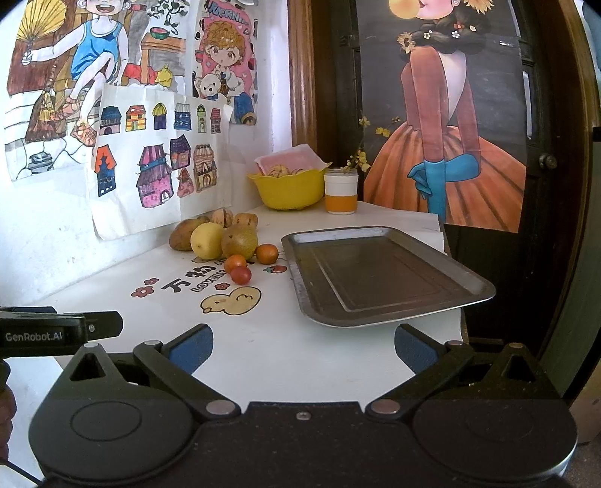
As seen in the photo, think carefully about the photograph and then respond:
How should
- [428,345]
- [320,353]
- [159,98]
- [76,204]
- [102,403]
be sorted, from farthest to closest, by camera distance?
[159,98]
[76,204]
[320,353]
[428,345]
[102,403]

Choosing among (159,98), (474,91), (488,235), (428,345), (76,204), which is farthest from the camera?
(488,235)

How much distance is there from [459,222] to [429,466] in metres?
0.99

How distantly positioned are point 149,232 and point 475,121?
0.98m

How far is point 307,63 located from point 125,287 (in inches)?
29.29

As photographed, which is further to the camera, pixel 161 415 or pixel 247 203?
pixel 247 203

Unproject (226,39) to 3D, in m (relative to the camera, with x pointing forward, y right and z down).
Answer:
(0.518, -0.190, -0.545)

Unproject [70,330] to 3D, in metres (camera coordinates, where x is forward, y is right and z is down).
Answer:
(0.114, -0.132, 0.040)

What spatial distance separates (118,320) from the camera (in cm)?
16.8

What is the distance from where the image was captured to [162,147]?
431mm

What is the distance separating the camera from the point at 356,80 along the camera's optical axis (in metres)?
0.83

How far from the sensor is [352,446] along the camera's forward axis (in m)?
0.04

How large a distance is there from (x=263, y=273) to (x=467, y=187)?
0.80 meters

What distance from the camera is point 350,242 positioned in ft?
1.53

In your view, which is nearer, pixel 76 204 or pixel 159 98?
pixel 76 204

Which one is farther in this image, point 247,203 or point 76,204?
point 247,203

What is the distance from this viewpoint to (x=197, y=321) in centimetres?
25.9

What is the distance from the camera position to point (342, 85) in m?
0.86

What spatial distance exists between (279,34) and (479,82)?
0.67 m

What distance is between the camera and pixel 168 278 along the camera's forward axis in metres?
0.35

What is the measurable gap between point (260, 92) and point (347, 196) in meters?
0.41

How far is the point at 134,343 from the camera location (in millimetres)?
218

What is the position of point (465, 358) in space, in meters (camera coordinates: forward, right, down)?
(0.072, 0.050, 0.031)
